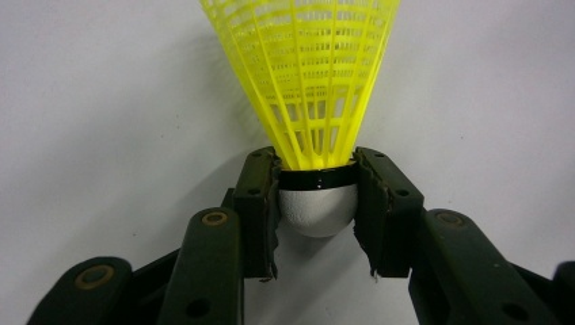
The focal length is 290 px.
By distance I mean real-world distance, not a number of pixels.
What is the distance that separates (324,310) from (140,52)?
12.1 centimetres

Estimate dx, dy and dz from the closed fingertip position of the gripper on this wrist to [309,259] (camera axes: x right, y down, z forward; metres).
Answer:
(-0.002, 0.029, -0.004)

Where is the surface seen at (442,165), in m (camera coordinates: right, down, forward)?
(0.063, 0.002, 0.117)

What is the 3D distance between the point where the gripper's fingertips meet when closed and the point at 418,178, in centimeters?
4.2

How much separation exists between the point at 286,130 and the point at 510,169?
0.10 metres

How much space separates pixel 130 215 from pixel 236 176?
0.04 m

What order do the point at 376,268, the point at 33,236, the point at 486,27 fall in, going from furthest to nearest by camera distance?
the point at 486,27 > the point at 33,236 > the point at 376,268

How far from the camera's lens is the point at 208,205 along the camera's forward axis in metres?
0.11

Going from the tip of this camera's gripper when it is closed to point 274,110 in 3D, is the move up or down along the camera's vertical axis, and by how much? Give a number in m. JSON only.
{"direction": "up", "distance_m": 0.022}

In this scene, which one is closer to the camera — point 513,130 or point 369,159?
point 369,159

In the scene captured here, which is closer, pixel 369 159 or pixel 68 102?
pixel 369 159

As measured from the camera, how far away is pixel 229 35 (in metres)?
0.08

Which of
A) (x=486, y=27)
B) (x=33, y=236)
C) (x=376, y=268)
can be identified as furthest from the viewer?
(x=486, y=27)

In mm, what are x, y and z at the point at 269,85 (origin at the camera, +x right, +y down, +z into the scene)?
(-5, -22, 84)

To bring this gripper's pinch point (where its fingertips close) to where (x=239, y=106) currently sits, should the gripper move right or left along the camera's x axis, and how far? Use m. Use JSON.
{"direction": "left", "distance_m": 0.029}

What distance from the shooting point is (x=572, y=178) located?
12.0 centimetres

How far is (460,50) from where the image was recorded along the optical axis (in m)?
0.12

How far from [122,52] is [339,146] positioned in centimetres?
9.2

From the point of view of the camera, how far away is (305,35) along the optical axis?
0.08 m

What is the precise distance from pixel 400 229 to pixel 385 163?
0.02 metres

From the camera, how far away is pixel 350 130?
86mm

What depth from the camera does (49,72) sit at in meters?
0.11

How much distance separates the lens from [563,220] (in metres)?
0.12

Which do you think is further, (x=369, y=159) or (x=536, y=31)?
(x=536, y=31)

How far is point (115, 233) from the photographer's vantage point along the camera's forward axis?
105 mm

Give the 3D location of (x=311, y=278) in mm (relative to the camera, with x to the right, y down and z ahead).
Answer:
(9, 43, 108)
